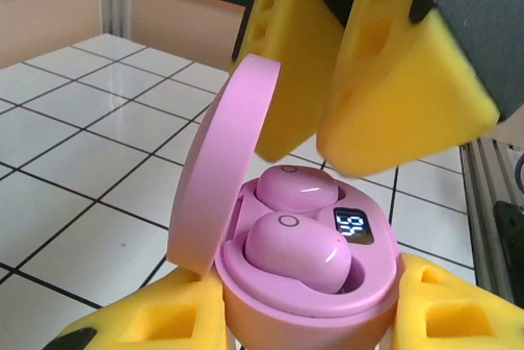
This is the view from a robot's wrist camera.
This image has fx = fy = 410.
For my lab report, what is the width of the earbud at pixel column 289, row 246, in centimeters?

That'd be about 1.2 centimeters.

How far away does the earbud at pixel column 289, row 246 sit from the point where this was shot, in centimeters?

7.6 centimeters.

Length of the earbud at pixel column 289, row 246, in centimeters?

My estimate is 2.0 centimeters.

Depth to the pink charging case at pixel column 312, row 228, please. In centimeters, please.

The pink charging case at pixel column 312, row 228 sits about 8.0 centimeters away.

